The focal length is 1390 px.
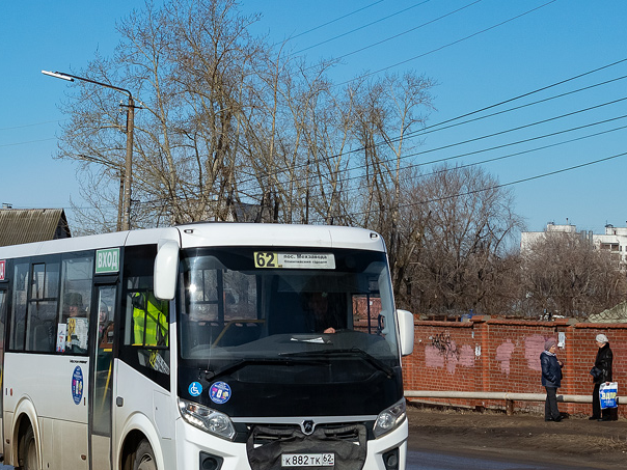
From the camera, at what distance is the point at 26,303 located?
16.4 m

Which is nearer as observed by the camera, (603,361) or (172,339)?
(172,339)

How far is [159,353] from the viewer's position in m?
12.7

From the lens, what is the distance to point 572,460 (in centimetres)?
2058

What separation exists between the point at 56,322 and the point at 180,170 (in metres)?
33.8

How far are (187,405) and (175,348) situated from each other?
0.52 m

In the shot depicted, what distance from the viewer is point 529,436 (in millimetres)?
24366

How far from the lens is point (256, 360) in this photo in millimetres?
12512

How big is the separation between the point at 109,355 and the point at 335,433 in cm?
260

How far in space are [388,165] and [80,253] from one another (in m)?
38.1

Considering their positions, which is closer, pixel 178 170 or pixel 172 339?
pixel 172 339

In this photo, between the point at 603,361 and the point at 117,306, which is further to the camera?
the point at 603,361

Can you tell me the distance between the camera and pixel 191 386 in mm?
12340

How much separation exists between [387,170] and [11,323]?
36.6m

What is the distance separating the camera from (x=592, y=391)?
27.0 meters

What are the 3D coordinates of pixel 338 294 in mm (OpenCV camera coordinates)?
(234, 551, 13064)

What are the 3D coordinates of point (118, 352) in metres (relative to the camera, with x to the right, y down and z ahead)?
(-1.91, 1.15, 13.60)

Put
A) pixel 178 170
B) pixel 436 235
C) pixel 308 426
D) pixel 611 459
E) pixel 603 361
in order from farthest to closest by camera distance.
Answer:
pixel 436 235, pixel 178 170, pixel 603 361, pixel 611 459, pixel 308 426

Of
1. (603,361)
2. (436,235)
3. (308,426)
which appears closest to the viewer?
(308,426)

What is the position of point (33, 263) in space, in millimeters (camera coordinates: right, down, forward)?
(-3294, 331, 16234)

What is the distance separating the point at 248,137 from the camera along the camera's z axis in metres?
48.8

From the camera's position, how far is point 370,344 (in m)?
13.0

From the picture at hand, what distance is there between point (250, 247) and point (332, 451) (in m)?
2.00
